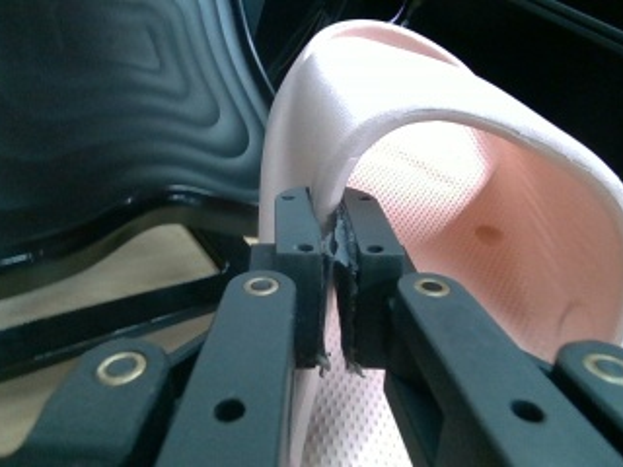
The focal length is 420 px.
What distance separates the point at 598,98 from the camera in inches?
41.90

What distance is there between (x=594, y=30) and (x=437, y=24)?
0.409m

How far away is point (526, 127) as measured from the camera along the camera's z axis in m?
0.108

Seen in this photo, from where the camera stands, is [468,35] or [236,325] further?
[468,35]

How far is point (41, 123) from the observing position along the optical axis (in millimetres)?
220

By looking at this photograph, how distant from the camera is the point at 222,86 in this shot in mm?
334

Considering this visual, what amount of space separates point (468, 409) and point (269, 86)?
354 millimetres

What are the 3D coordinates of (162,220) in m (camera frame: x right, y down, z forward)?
(-0.085, -0.007, 0.237)

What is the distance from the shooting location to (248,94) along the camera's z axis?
0.349 meters

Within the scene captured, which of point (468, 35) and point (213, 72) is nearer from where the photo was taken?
point (213, 72)

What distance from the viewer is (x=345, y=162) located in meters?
0.104

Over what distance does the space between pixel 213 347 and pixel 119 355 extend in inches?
0.54

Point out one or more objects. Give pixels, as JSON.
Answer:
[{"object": "slipper", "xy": [466, 205]}]

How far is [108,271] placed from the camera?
31.9 cm

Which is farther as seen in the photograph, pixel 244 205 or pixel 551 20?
pixel 551 20

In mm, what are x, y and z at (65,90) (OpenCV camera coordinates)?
(-143, -83, 237)

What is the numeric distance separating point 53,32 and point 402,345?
278 mm

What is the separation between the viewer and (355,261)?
0.086m
